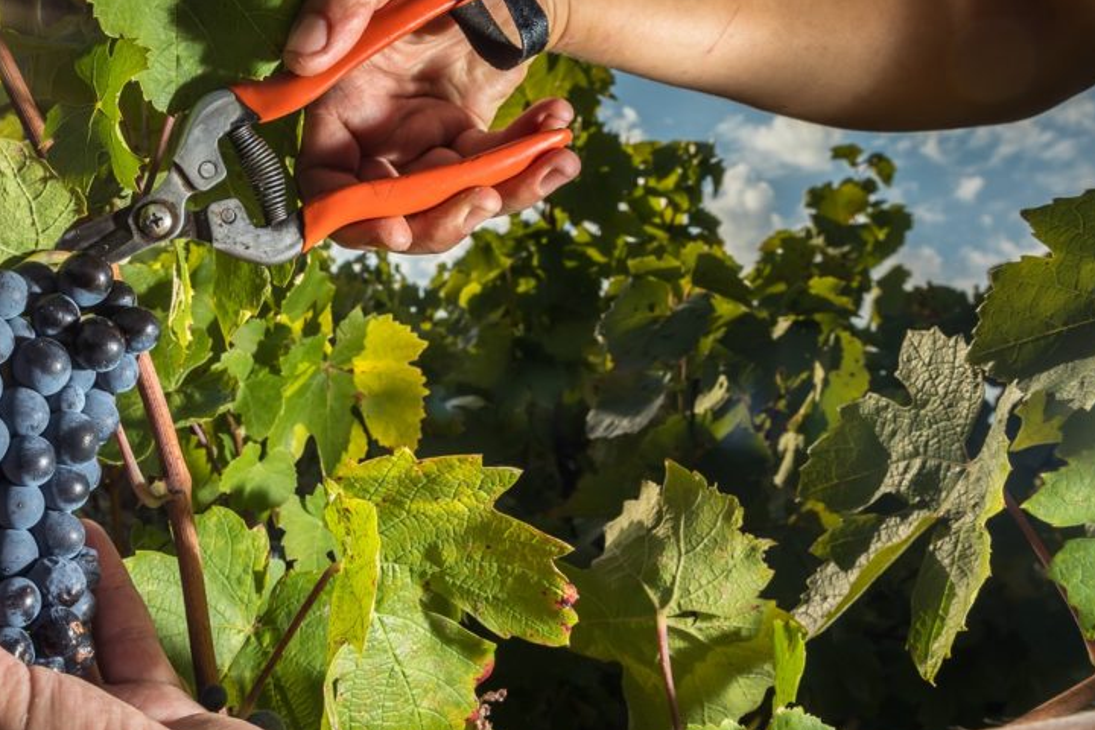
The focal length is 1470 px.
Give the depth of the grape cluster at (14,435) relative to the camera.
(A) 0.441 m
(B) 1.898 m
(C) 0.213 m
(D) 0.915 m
(A)
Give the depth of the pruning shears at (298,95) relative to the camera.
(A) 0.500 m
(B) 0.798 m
(A)
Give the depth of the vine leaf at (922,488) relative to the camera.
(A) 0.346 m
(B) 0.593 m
(B)
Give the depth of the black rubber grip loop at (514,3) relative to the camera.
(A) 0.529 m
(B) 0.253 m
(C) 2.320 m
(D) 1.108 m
(A)
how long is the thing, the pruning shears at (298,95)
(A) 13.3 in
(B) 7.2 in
(B)
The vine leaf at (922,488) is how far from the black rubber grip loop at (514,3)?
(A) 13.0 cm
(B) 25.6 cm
(B)
